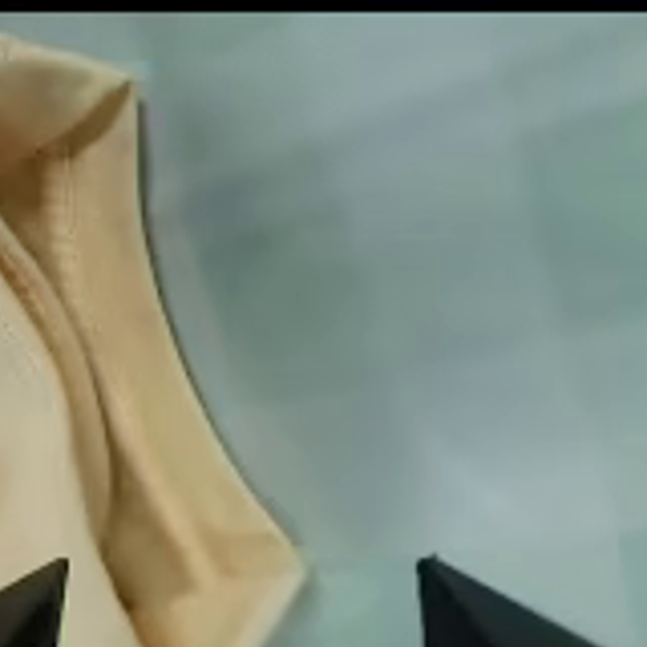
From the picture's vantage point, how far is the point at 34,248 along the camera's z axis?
0.247 meters

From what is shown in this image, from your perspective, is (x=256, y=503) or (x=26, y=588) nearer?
(x=26, y=588)

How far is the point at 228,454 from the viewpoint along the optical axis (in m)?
0.242

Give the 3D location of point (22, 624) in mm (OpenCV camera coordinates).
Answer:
(-52, 52, 154)

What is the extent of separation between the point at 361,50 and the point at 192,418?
0.099 metres

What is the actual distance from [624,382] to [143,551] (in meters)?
0.136

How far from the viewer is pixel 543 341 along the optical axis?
7.90 inches

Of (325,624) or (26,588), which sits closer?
(26,588)

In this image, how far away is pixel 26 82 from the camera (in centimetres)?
23.1

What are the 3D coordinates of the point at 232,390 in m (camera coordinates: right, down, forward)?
(-0.023, 0.017, 0.234)

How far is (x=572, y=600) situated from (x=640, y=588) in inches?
0.58

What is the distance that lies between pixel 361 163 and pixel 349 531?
0.288 feet

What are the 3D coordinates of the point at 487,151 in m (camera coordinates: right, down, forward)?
(0.034, -0.035, 0.201)

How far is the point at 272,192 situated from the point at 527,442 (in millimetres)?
82

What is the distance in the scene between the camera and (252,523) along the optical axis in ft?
0.781

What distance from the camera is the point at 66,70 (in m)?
0.231

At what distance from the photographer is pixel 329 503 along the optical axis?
0.227 meters

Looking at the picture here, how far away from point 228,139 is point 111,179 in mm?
36

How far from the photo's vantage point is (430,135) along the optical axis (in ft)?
0.673

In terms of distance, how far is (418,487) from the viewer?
0.711 feet
